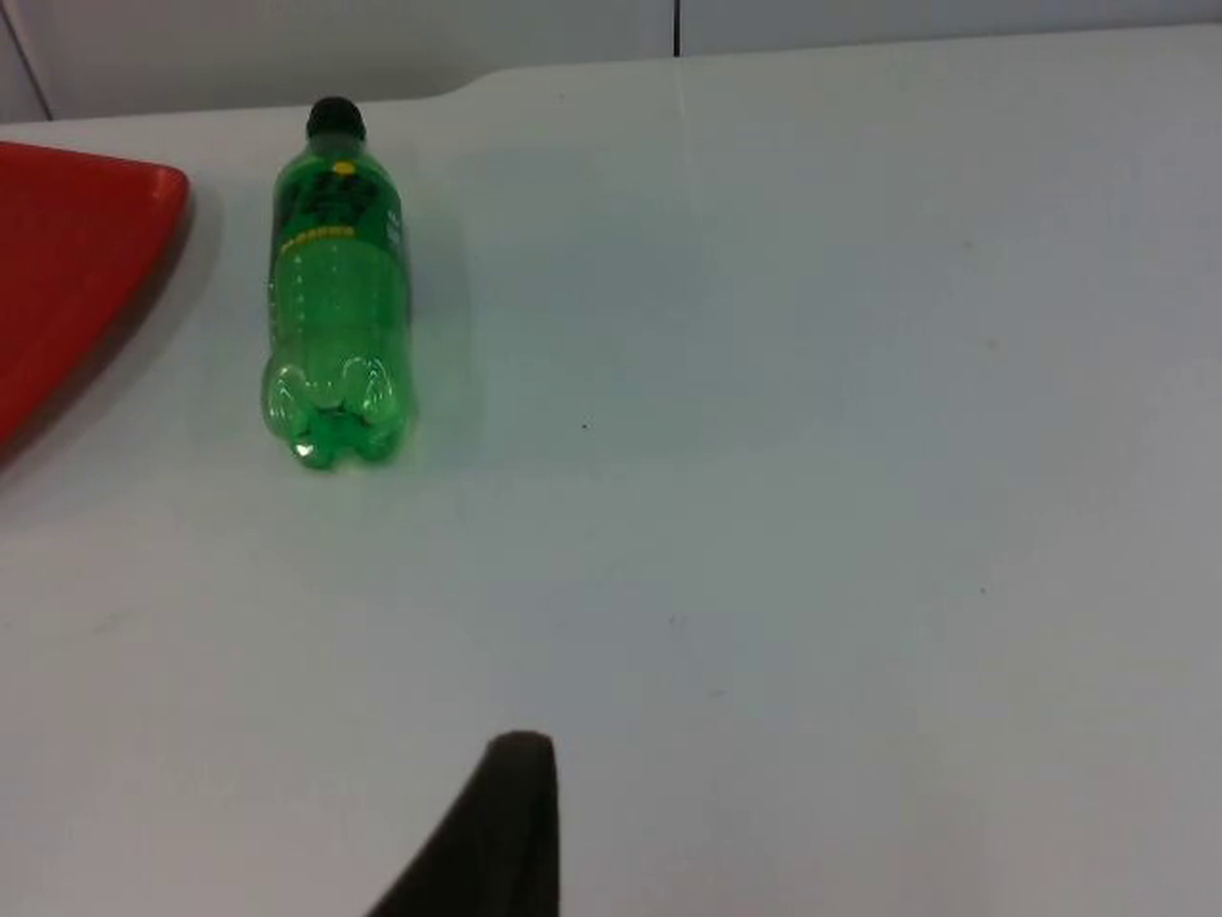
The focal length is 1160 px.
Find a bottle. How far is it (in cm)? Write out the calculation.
Pixel: (337, 383)
Endpoints: (270, 282), (407, 282)
Apparent size = 407 - 270 = 137 px
True size ≈ 6.1 cm
Distance = focal length * true size / apparent size = 1160 * 6.1 / 137 = 51.6 cm
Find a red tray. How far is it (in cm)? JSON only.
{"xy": [86, 220], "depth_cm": 63.4}
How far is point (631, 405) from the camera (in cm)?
53.5
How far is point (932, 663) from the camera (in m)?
0.440
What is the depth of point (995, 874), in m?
0.388
